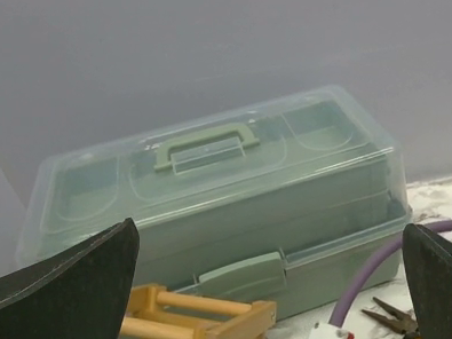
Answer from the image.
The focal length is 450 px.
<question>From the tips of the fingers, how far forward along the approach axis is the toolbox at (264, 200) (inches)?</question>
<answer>7.8 inches</answer>
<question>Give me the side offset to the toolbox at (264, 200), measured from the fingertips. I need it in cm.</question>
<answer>1.9 centimetres left</answer>
